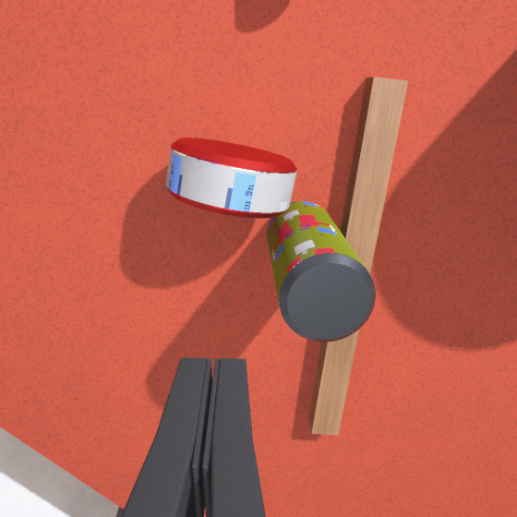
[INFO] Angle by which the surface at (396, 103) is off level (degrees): 0°
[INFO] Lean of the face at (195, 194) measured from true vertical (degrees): 62°
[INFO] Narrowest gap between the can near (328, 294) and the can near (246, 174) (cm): 0.7cm
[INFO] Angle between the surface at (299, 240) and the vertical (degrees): 0°
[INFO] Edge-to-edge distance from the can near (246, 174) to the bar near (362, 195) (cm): 4.9cm
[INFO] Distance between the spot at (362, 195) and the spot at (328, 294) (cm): 12.4cm
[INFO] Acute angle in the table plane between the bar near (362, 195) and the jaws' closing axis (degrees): 85°
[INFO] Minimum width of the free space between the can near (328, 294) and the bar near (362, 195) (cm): 0.6cm
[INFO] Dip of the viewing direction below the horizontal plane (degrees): 70°
